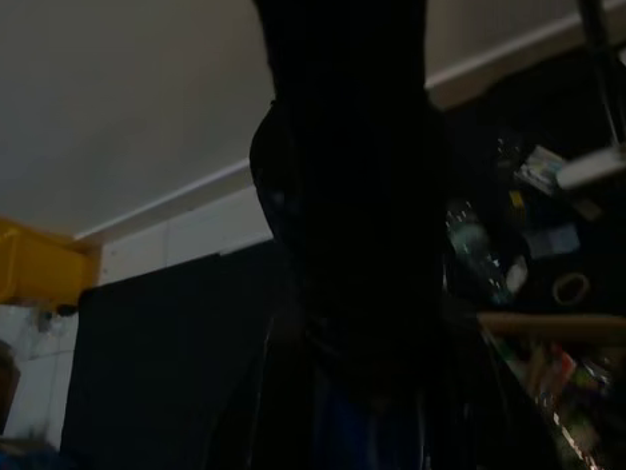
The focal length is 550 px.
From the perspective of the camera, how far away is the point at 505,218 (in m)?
0.951

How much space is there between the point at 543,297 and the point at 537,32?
1.457ft

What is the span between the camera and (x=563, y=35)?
35.41 inches

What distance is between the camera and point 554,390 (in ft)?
2.332

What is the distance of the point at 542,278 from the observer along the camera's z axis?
2.915 feet

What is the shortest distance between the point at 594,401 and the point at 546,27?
0.596m

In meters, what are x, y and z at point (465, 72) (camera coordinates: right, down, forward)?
(0.281, -0.300, 0.988)

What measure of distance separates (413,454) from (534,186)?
0.914 meters

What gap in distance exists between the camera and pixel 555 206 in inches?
35.53

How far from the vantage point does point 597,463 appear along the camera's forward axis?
0.663 m

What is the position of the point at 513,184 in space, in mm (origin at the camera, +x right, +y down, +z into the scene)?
(352, -89, 951)

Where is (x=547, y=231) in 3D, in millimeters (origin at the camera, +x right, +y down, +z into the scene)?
(389, -6, 898)

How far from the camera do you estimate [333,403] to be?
0.088m

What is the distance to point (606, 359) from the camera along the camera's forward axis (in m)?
0.733

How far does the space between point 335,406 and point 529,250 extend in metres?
0.898

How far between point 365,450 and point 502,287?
880 millimetres

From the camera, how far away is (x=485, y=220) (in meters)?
0.974

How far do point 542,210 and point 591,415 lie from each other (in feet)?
1.192
